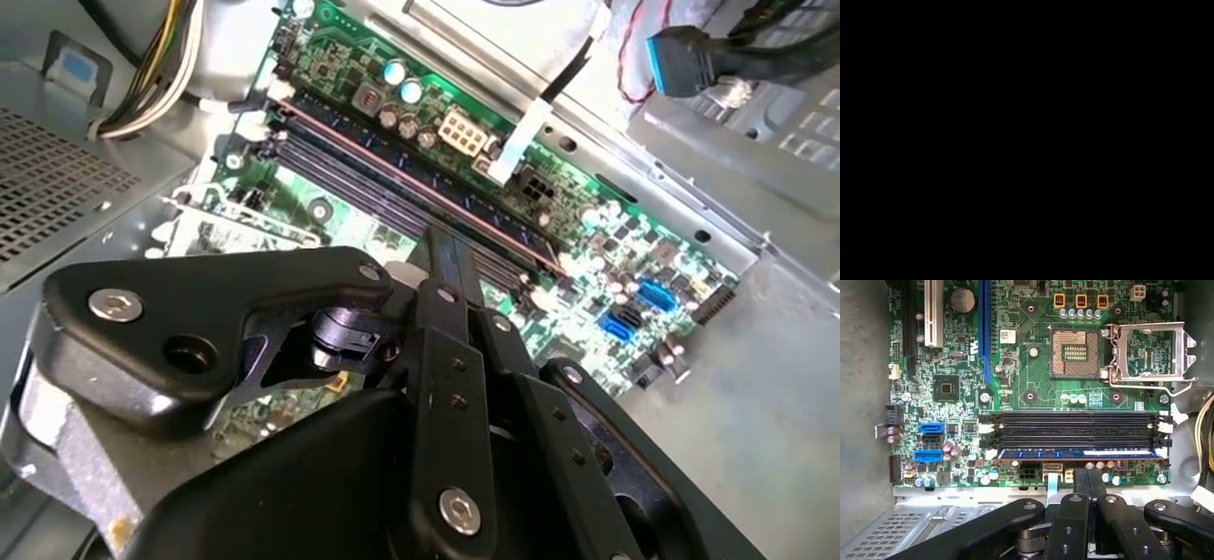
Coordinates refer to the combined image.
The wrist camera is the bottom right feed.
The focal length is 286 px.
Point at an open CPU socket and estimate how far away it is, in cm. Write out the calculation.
Position in the image: (1070, 351)
Endpoints: (1074, 329), (1074, 378)
Span in pixels = 378 − 329 = 49 px
True span ≈ 4.3 cm
Depth = focal length × true span / span in pixels = 286 × 4.3 / 49 = 25.1 cm
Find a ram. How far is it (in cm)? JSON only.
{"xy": [1074, 452], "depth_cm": 23.5}
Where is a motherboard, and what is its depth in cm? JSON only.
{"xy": [1023, 308], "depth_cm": 24.5}
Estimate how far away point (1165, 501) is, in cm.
11.5
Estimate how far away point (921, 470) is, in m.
0.246
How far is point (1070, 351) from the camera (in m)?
0.248
